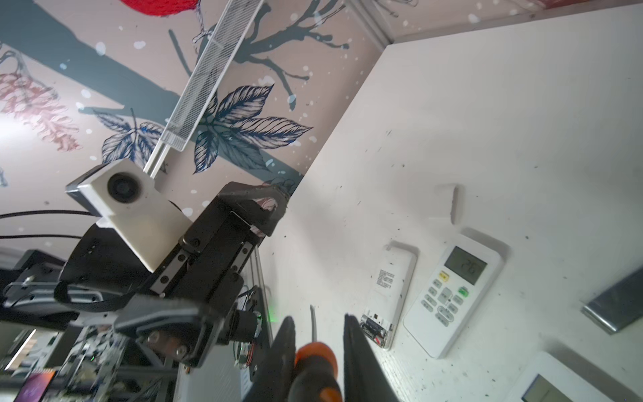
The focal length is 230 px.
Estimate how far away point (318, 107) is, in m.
0.705
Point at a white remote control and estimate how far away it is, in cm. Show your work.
Position in the image: (470, 264)
Edge pixels: (419, 343), (482, 244)
Size in the image = sqrt((482 - 419)^2 + (343 - 244)^2) = 117 px
Real size: about 12.8 cm
Distance from the camera = focal length * real size / size in the image = 230 * 12.8 / 117 = 25.2 cm
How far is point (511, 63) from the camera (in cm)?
33.0
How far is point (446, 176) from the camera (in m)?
0.338
